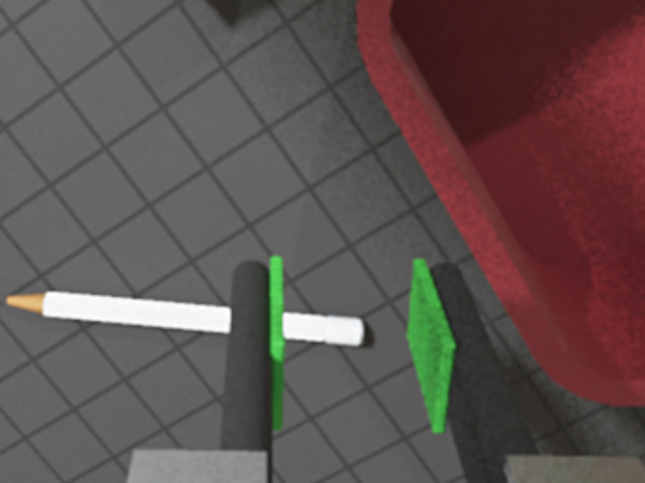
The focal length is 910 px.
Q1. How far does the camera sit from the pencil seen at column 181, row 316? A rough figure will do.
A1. 11in

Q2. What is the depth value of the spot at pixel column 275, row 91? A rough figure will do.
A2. 11in

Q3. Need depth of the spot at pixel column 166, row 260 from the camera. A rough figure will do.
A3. 11in

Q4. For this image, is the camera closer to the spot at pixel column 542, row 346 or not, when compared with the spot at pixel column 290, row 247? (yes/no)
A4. yes

